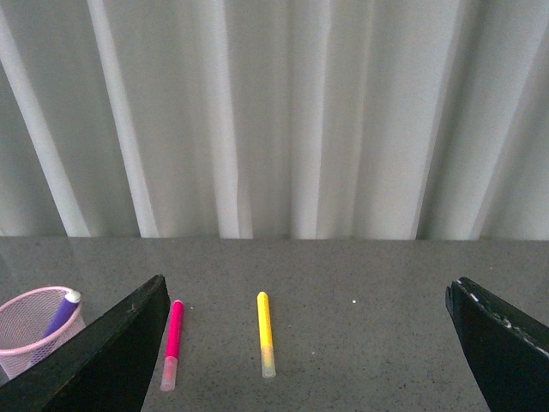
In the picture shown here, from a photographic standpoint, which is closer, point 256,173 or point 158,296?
point 158,296

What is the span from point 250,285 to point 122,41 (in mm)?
400

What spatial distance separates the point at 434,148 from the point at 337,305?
0.316 metres

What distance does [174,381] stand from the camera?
0.389m

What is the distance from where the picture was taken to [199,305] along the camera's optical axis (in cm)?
49.8

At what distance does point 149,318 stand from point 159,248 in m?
0.571

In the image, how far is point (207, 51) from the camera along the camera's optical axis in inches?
19.68

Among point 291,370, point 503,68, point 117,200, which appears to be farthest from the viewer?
point 117,200

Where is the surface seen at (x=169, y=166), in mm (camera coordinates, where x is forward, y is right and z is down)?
(605, -187, -77)

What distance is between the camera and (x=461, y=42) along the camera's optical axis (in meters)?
0.498

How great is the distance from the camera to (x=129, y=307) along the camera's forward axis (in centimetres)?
8.2

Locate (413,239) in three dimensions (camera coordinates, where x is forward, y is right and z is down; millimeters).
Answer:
(646, 263, 56)

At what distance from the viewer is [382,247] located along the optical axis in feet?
2.057

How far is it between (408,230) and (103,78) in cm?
59.2

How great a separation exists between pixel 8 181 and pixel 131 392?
72.2 centimetres

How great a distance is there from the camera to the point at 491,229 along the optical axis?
0.682 meters

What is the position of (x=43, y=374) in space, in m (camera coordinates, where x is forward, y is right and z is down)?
(0.063, -0.043, 0.030)

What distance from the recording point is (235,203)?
60.9 centimetres

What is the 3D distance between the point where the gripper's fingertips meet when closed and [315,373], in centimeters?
34.7

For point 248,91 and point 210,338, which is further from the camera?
point 248,91

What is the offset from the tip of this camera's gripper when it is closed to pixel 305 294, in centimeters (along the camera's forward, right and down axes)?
(41.7, 3.9, 10.6)

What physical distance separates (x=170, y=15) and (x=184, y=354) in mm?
469

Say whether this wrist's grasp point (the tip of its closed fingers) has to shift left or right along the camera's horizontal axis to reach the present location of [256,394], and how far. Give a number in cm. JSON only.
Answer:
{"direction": "left", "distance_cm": 2.9}

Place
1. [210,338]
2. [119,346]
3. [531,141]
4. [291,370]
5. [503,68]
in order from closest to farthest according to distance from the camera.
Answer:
[119,346], [291,370], [210,338], [503,68], [531,141]

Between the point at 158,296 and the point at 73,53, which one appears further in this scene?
the point at 73,53

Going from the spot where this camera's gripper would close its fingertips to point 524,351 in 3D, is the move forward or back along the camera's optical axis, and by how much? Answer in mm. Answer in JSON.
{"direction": "back", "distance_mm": 28}

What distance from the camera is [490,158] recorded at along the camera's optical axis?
1.845ft
